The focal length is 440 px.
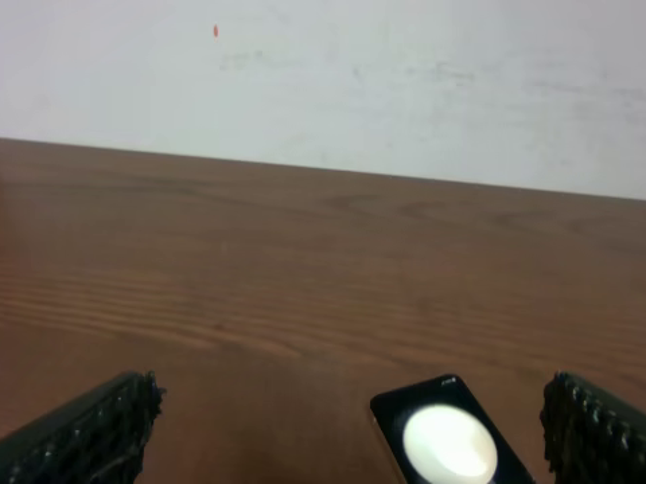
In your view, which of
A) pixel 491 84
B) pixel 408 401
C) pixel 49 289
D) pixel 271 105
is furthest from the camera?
pixel 271 105

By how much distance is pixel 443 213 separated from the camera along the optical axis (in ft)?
1.704

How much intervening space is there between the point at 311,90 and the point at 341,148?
85mm

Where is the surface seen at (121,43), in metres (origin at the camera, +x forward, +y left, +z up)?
(0.566, 0.253, 0.251)

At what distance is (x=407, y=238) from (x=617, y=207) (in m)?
0.320

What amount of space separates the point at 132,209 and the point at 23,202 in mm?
120

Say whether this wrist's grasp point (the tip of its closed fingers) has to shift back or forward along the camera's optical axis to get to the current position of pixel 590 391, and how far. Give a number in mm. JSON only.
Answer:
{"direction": "back", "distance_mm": 17}

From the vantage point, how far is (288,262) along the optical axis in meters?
0.421

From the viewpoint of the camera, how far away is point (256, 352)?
322mm

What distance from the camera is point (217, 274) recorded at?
0.400 meters

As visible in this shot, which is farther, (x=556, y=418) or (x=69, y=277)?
(x=69, y=277)

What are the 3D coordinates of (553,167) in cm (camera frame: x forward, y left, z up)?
(57.9, -31.8, 10.3)

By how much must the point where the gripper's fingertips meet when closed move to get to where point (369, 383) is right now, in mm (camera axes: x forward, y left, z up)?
(205, -27, -64)

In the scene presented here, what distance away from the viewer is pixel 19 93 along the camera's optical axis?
0.615m

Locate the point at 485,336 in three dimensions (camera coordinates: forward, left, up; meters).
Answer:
(0.343, -0.131, -0.076)

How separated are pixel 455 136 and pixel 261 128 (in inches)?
10.26

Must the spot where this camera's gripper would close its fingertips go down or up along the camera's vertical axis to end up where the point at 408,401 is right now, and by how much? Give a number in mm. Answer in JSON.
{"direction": "down", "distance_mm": 72}

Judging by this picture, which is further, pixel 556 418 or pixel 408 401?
pixel 408 401

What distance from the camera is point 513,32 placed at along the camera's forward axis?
501mm

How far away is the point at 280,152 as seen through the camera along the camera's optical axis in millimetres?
614

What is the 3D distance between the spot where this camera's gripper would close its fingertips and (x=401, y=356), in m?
0.239

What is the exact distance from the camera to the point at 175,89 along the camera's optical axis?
1.926 feet

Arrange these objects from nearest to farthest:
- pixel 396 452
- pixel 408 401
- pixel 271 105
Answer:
pixel 396 452
pixel 408 401
pixel 271 105

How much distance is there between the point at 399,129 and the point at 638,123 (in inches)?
12.23

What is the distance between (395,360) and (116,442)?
256 millimetres

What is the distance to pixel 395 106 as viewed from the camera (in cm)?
56.2

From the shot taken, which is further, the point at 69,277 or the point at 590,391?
the point at 69,277
